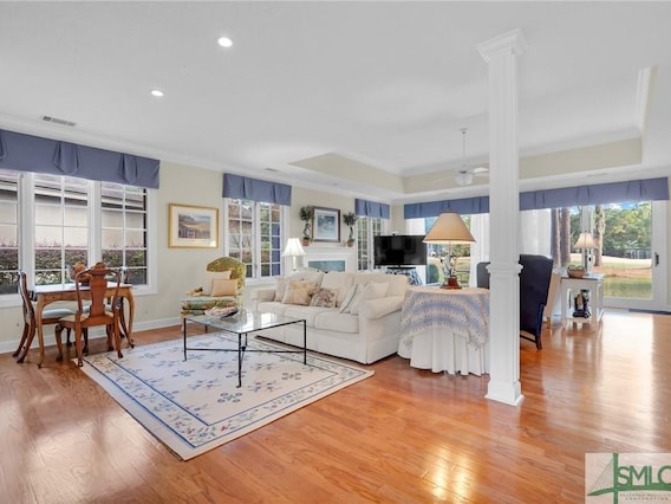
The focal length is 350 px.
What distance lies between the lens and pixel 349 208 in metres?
8.22

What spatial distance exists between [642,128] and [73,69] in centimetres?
662

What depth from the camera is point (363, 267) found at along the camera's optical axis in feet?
28.8

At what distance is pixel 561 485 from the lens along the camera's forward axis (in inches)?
68.1

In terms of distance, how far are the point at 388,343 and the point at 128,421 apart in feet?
7.99

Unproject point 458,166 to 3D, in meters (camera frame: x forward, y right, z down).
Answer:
(7.01, 2.46, -1.71)

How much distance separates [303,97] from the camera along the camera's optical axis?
3562 mm

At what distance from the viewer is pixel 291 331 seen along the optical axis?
13.6 ft

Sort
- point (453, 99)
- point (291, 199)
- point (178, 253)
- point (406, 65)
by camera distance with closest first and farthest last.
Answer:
point (406, 65) → point (453, 99) → point (178, 253) → point (291, 199)

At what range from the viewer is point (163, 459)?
1945 millimetres

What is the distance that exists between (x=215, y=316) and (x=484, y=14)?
138 inches

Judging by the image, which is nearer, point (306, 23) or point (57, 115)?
point (306, 23)

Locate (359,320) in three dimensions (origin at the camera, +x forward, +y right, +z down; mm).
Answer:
(3549, 244, 692)

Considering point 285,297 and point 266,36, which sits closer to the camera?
point 266,36

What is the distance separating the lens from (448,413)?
249cm

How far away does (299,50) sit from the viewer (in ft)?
8.93

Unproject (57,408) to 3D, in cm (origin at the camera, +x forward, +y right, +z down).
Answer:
(256, -209, 117)

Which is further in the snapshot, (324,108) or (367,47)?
(324,108)

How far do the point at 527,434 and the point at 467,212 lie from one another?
21.7 feet

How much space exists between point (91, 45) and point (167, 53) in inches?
20.5

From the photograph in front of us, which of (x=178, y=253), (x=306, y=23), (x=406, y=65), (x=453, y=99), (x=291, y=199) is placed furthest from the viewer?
(x=291, y=199)

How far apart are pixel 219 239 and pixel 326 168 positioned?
90.5 inches

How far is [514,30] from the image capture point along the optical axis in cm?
252
